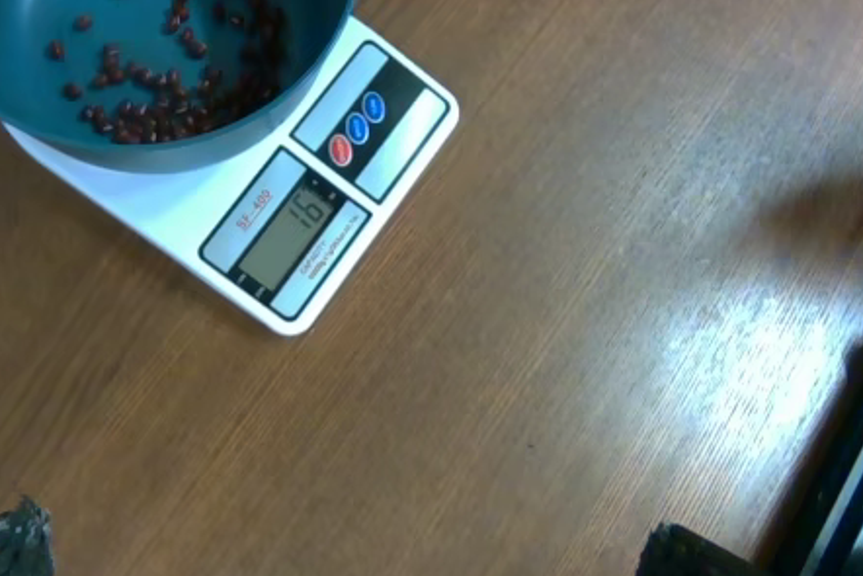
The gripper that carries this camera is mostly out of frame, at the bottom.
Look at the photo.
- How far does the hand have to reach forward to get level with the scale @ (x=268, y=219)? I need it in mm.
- 222 mm
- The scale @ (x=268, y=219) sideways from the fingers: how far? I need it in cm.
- left: 4.1 cm
